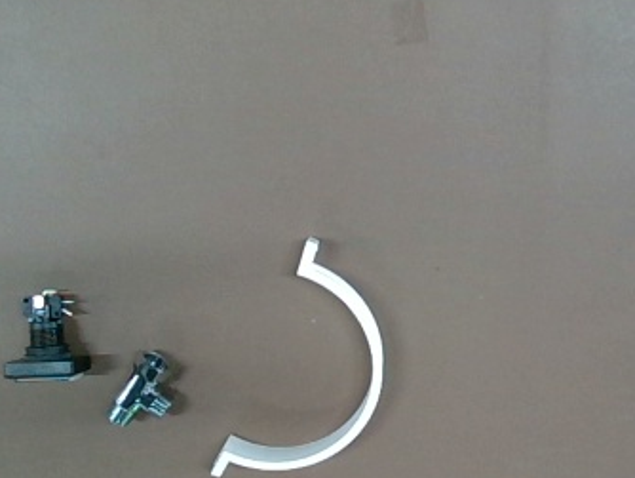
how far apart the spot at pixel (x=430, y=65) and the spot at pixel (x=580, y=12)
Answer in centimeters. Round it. About 11 centimeters
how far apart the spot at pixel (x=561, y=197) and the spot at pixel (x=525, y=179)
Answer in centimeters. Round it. About 3 centimeters
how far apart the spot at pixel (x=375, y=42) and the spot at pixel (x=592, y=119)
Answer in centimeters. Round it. About 16 centimeters
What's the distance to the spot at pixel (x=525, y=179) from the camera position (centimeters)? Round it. About 52 centimeters
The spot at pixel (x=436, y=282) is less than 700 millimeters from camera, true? Yes
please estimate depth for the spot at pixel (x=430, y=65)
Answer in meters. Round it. About 0.51 meters
